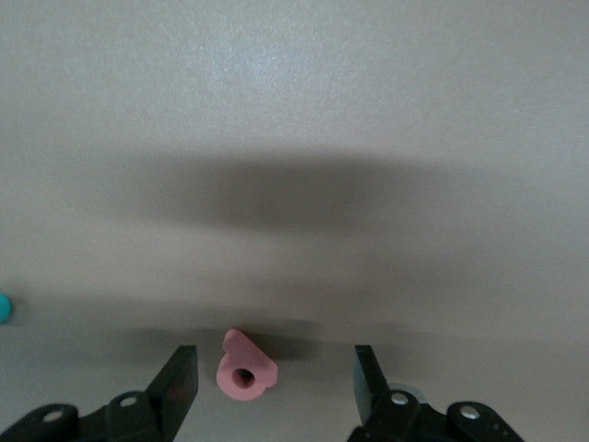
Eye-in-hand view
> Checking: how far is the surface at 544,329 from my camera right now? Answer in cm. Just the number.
17.6
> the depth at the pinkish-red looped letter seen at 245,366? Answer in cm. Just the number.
17.0
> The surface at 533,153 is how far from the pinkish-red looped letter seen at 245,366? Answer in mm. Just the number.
160
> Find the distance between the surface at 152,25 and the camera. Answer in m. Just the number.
0.133
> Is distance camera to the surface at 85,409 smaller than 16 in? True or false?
true
